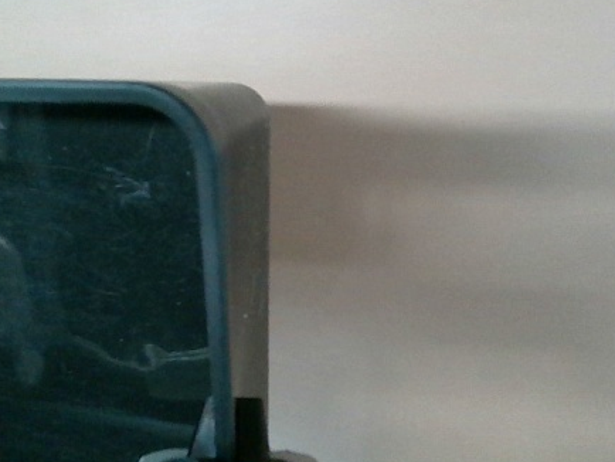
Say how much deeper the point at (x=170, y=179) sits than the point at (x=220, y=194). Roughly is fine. 10 centimeters.
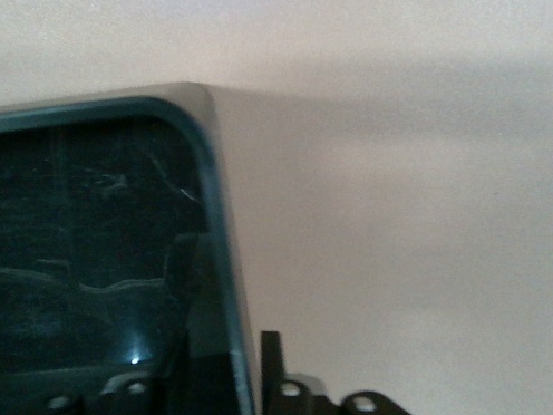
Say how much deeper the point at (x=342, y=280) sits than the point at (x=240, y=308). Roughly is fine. 8 centimeters.
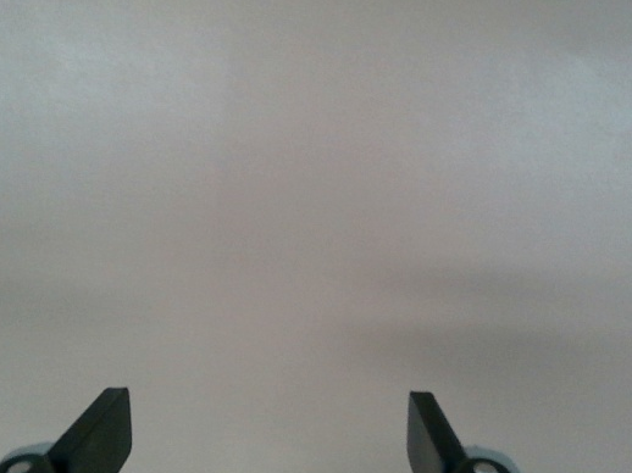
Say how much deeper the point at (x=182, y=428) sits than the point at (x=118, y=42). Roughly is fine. 7 centimeters.
